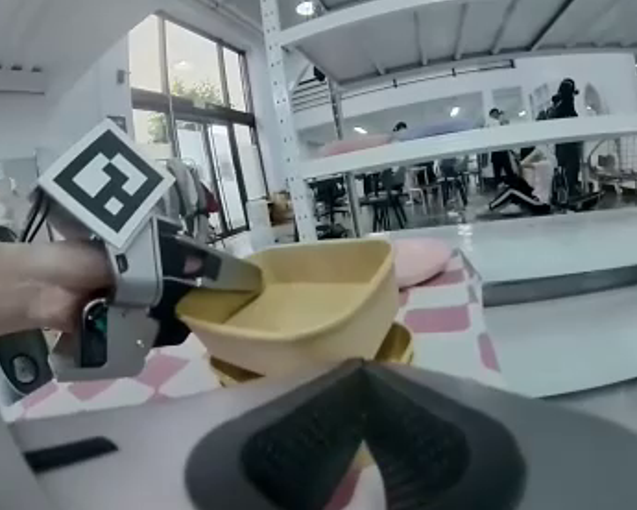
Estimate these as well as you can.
Give the depth of the container seen at (x=298, y=298) relative to the camera. Tell me briefly.
Answer: The container seen at (x=298, y=298) lies at roughly 25.6 cm from the camera.
Is pixel (x=204, y=206) or is pixel (x=263, y=122) the farther one from the camera? Tell me briefly.
Answer: Comparing pixel (x=263, y=122) and pixel (x=204, y=206), the more distant object is pixel (x=263, y=122).
Calculate the distance from pixel (x=263, y=122) to pixel (x=204, y=206). Tell me briefly.
Answer: In the real scene, pixel (x=263, y=122) and pixel (x=204, y=206) are separated by 285.2 cm, point to point.
